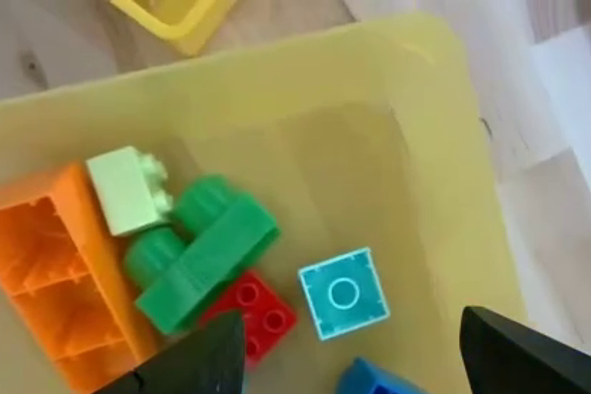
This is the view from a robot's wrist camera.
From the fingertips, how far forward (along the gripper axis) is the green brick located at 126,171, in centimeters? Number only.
8.8

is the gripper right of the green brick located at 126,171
yes

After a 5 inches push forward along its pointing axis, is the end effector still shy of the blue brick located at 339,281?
no

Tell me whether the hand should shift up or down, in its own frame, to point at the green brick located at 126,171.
up

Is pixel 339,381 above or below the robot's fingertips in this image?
below

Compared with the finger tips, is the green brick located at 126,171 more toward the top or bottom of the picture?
top

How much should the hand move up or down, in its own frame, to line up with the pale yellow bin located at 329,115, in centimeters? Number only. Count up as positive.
4.1

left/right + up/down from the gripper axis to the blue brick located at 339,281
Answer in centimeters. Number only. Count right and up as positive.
-0.2, -2.4

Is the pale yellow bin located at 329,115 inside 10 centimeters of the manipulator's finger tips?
no

